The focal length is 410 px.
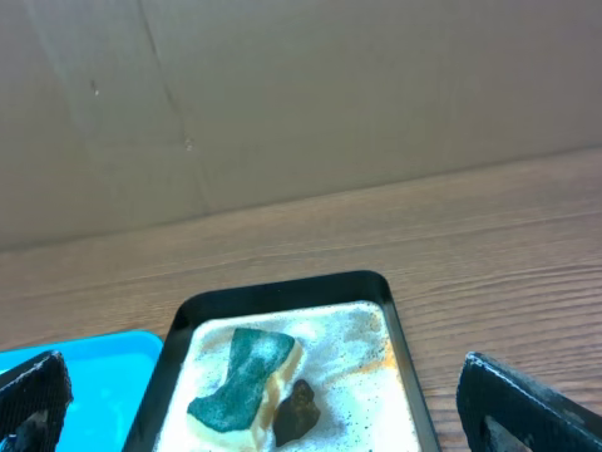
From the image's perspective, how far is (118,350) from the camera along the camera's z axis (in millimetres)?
376

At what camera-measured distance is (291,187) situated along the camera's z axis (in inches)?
24.44

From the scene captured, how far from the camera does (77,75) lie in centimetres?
53.3

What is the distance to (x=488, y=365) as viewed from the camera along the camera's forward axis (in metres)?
0.087

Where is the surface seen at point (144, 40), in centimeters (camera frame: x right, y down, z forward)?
(-20.6, -24.4, 51.5)

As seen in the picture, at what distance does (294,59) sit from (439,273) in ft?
1.061

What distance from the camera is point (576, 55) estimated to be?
53.7 centimetres

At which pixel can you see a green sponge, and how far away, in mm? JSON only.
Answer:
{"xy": [245, 369], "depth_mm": 291}

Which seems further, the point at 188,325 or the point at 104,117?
the point at 104,117

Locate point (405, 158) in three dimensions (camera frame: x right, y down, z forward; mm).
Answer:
(148, -96, 600)

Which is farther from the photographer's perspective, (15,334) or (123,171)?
(123,171)

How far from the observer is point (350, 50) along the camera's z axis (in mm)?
528

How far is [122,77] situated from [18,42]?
0.477 ft

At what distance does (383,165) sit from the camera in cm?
60.5

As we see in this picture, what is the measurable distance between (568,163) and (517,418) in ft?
1.928

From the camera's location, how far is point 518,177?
55.8 cm

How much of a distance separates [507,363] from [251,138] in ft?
1.376

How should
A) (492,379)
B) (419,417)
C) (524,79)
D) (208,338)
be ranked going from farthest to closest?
(524,79) > (208,338) > (419,417) > (492,379)
